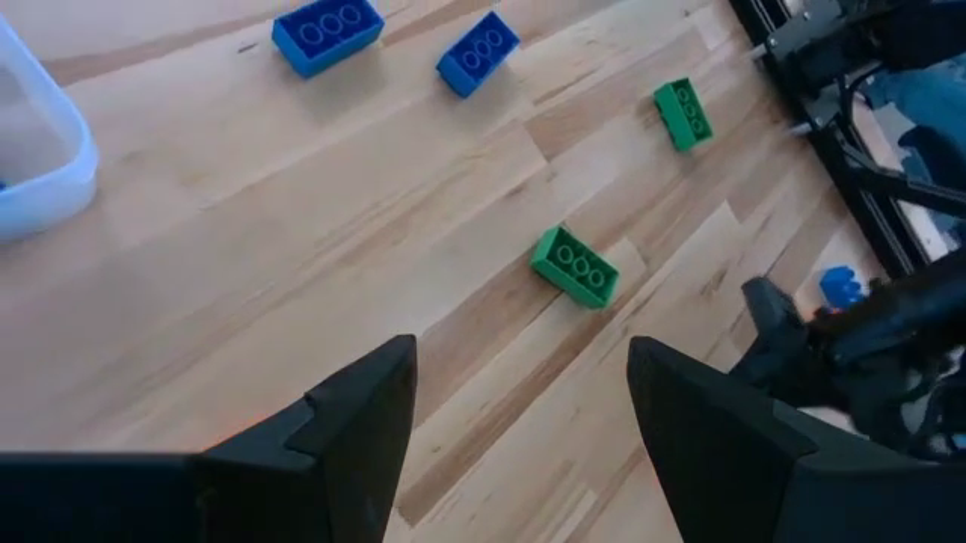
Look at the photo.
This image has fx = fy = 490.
Query: What's the as-the-crow-flies distance from the green block located at [565, 261] to the blue block located at [839, 287] (meters)?
Result: approx. 0.380 m
Query: Which sits closer to the camera, the blue block located at [839, 287] or the green block located at [565, 261], in this frame?
Result: the green block
Query: Teleop here, how wide is the green block located at [565, 261] so I can set the jaws (meters)?
Result: approx. 0.038 m
Query: What's the end-to-end length of the green block located at [565, 261] (meters)?
Result: approx. 0.071 m
Query: The small blue plastic brick located at [488, 44] is how far from the camera (meters)?
Result: approx. 0.368 m
